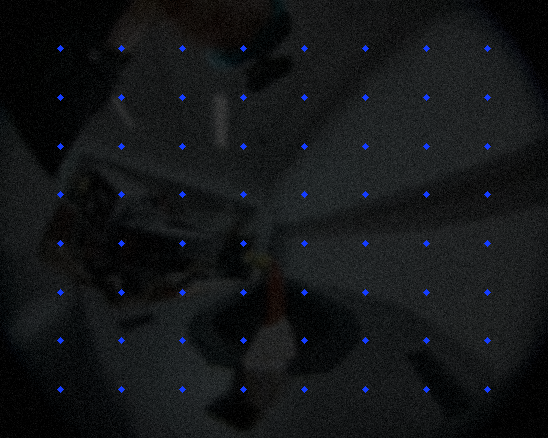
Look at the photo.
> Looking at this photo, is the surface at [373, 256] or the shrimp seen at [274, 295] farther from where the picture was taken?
surface at [373, 256]
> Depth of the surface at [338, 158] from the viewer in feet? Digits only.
3.3
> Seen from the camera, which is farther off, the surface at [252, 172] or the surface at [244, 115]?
surface at [252, 172]
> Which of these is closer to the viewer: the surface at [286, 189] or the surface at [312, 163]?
surface at [312, 163]
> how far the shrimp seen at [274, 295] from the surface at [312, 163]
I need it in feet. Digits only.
5.5
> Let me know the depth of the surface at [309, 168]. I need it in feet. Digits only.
5.1
